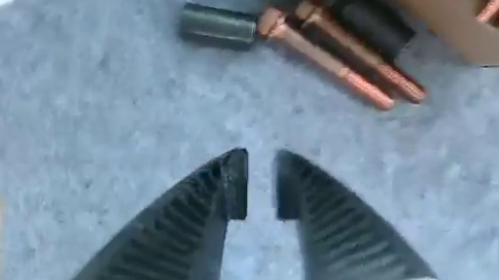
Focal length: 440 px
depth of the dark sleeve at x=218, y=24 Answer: 0.210m
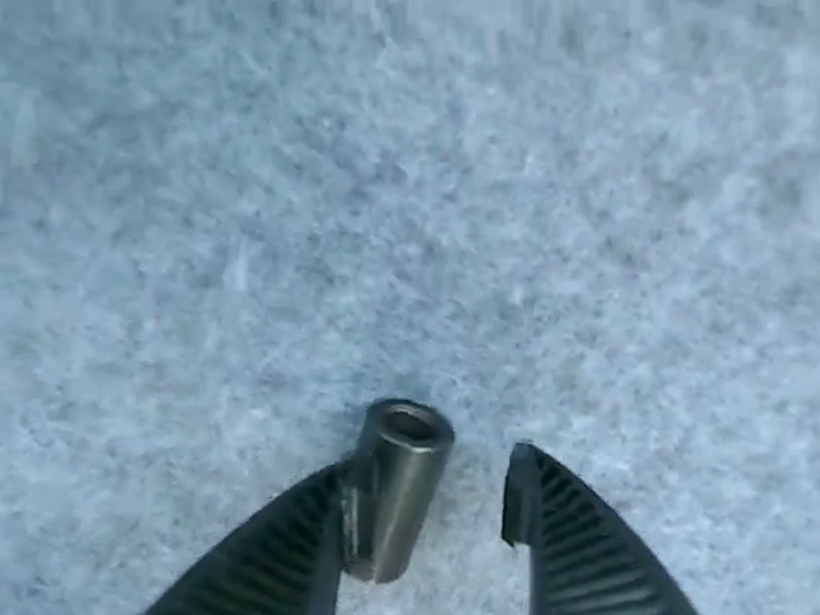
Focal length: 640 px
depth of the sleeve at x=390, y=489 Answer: 0.115m
